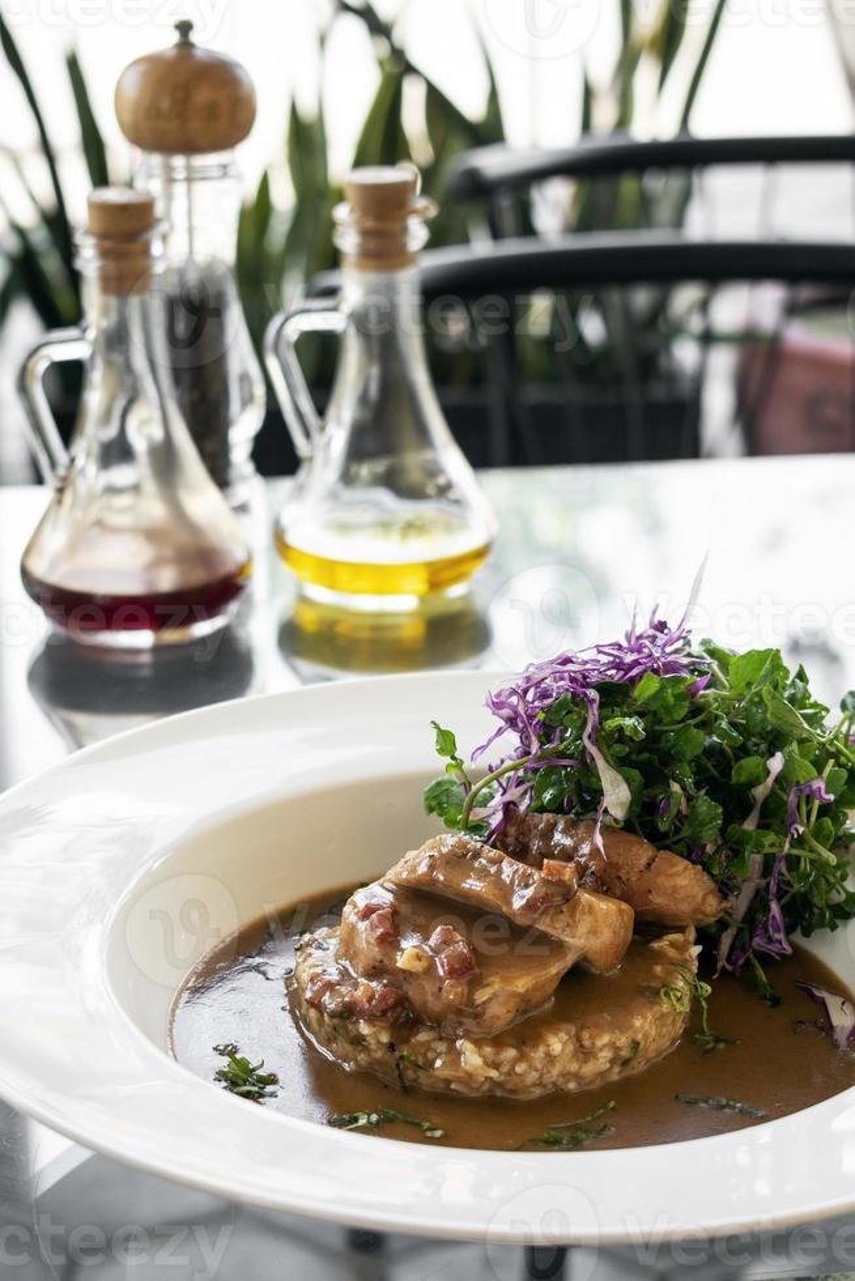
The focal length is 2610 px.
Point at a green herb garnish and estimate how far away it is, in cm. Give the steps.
Pixel: (383, 1120)
Opposite edges: (331, 1116), (443, 1130)
Apparent span = √((443 - 331)² + (1130 - 1116)²) = 113 px
Actual span ≈ 3.0 cm
Depth = focal length × actual span / apparent span = 2610 × 3.0 / 113 = 69.3 cm
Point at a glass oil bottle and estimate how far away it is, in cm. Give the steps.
Pixel: (377, 421)
Opposite edges: (365, 170), (385, 605)
Apparent span = √((385 - 365)² + (605 - 170)²) = 435 px
Actual span ≈ 15.8 cm
Depth = focal length × actual span / apparent span = 2610 × 15.8 / 435 = 94.8 cm
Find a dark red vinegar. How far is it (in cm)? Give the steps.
Pixel: (134, 605)
Opposite edges: (42, 608), (238, 595)
Apparent span = √((238 - 42)² + (608 - 595)²) = 196 px
Actual span ≈ 6.9 cm
Depth = focal length × actual span / apparent span = 2610 × 6.9 / 196 = 91.9 cm
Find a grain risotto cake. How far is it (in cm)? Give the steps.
Pixel: (518, 1052)
Opposite edges: (306, 1029), (687, 1021)
Apparent span = √((687 - 306)² + (1029 - 1021)²) = 381 px
Actual span ≈ 10.3 cm
Depth = focal length × actual span / apparent span = 2610 × 10.3 / 381 = 70.6 cm
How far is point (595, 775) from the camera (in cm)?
75.0
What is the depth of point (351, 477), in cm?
94.6
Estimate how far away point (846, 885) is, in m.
0.772
